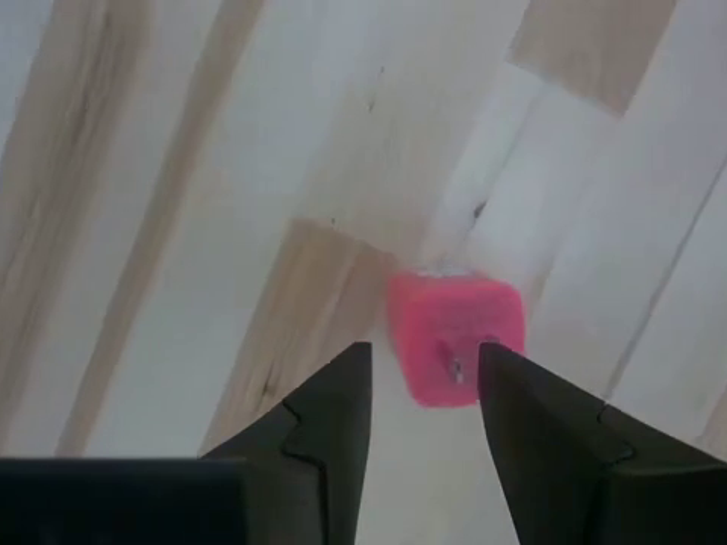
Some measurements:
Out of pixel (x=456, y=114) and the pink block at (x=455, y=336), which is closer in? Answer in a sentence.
When pixel (x=456, y=114) and the pink block at (x=455, y=336) are compared by distance to the camera, the closer is the pink block at (x=455, y=336).

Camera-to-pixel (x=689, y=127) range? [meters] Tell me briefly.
From the lens, pixel (x=689, y=127) is about 0.167 metres away.

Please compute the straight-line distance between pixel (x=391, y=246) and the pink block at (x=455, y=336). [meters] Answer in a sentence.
Between pixel (x=391, y=246) and the pink block at (x=455, y=336), the distance is 0.048 metres.

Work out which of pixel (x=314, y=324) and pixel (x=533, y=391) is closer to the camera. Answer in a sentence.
Of the two, pixel (x=314, y=324) and pixel (x=533, y=391), the one nearest the camera is pixel (x=533, y=391).

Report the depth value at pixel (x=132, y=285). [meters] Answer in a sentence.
Seen from the camera, pixel (x=132, y=285) lies at a depth of 0.166 metres.

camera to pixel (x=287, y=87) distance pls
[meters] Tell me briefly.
The depth of pixel (x=287, y=87) is 0.157 metres.

